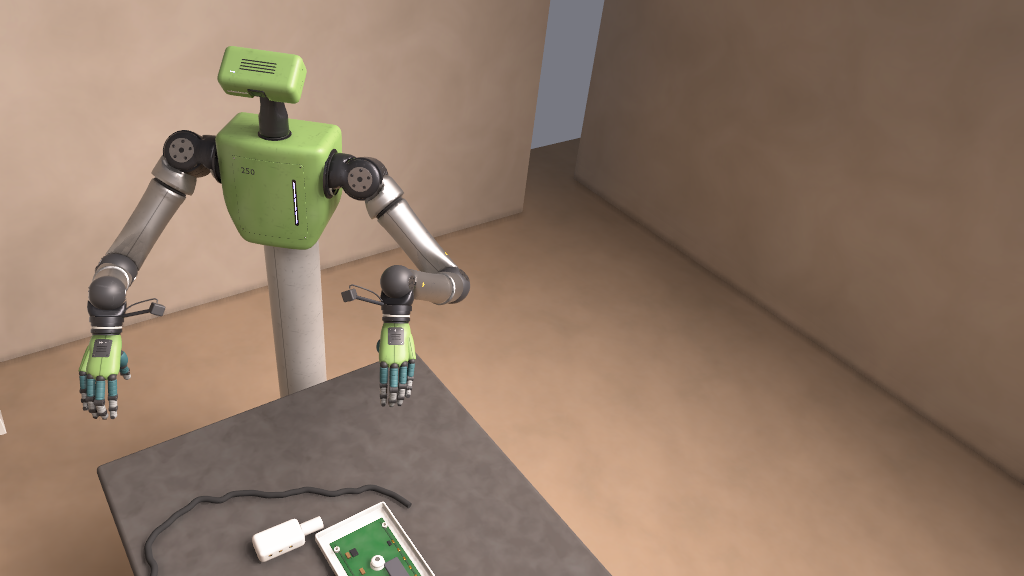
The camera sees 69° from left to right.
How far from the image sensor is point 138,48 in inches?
102.73

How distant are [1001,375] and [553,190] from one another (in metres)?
2.516

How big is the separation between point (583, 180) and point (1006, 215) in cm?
237.0

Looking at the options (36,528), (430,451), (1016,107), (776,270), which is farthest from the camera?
(776,270)

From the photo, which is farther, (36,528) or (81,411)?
(81,411)

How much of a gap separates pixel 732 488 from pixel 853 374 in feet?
3.393

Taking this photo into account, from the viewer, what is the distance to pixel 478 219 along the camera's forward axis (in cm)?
410.2

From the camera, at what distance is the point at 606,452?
2875 mm

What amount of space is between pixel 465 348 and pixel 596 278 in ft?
2.959

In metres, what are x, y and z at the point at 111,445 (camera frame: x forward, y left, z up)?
(2.652, 1.436, -0.565)

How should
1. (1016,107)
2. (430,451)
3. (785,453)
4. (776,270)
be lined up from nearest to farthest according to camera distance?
(430,451) → (1016,107) → (785,453) → (776,270)

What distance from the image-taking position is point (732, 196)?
372.8 cm

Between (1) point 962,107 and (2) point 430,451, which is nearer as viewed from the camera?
(2) point 430,451

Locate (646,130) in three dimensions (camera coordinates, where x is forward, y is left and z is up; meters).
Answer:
(4.072, -0.740, 0.867)

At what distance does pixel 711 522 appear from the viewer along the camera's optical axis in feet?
8.728

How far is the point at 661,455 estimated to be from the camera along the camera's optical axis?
113.89 inches

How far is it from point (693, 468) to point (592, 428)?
416 mm

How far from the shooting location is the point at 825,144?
10.633ft

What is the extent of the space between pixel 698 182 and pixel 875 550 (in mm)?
1965

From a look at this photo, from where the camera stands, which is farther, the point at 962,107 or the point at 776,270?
the point at 776,270

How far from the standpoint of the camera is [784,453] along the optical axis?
297.1 cm

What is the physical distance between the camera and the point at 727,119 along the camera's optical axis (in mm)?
3619

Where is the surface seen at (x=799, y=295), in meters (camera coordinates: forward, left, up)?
(3.573, -1.389, -0.036)
